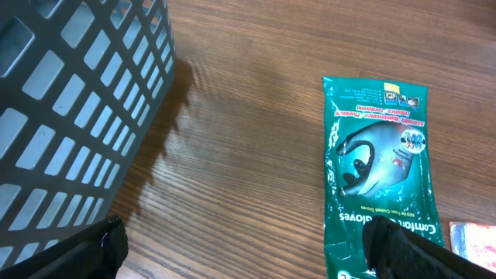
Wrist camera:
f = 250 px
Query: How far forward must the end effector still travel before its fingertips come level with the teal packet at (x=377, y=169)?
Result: Close to 182mm.
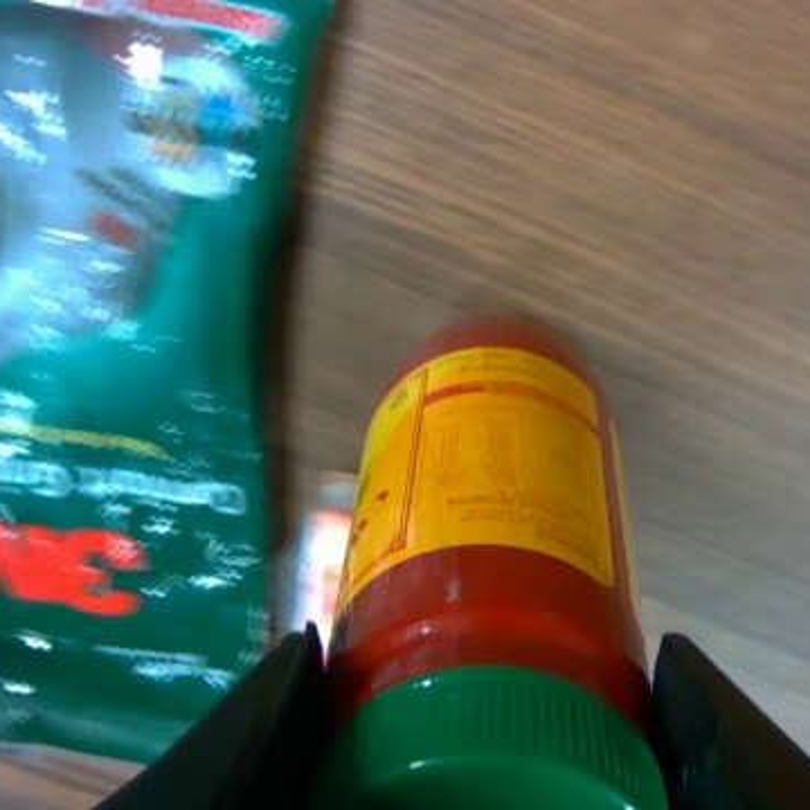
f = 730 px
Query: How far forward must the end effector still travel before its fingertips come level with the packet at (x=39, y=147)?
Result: Close to 113mm.
